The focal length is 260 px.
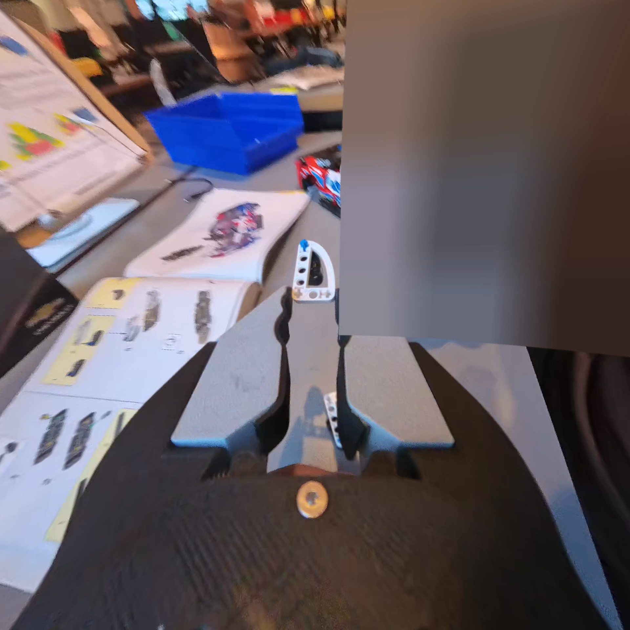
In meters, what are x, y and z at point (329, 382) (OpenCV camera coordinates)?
(0.013, 0.059, 0.233)

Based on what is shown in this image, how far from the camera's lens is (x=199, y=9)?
4.469 meters

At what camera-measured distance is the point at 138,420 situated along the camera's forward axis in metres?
0.068

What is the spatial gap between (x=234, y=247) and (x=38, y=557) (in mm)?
314

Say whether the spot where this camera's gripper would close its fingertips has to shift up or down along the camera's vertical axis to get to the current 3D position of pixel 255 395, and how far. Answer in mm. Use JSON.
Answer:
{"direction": "down", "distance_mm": 38}

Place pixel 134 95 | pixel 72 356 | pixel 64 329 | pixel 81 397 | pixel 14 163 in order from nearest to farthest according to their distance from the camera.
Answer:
pixel 81 397, pixel 72 356, pixel 64 329, pixel 14 163, pixel 134 95

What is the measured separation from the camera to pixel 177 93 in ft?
9.088

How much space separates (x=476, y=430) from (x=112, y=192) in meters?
0.554

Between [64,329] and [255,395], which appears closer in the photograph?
[255,395]

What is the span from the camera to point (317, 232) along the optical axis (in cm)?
39.4

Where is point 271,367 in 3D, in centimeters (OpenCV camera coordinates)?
(-1.4, 1.7, 8.4)

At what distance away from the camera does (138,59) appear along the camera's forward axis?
3.631 m

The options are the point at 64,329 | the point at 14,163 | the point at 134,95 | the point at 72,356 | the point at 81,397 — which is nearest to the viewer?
the point at 81,397

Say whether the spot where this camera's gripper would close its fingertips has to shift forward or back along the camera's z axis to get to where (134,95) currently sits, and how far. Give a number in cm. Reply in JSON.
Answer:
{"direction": "forward", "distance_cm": 169.8}

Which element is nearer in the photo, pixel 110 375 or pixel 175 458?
pixel 175 458

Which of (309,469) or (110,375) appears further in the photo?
(110,375)

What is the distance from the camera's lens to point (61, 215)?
1.136 ft

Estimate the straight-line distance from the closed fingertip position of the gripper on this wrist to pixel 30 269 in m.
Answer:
0.329

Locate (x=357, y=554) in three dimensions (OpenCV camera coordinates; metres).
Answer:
(0.007, 0.039, 0.043)

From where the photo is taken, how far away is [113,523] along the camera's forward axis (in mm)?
50

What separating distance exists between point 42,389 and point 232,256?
0.223 metres

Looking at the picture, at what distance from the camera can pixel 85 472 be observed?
192mm

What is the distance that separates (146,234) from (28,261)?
0.181m

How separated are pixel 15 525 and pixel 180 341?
155mm

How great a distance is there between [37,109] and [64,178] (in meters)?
0.106

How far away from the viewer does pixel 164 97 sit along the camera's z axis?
2.606m

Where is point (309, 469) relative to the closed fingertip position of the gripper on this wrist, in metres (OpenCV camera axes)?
(-0.003, 0.124, 0.035)
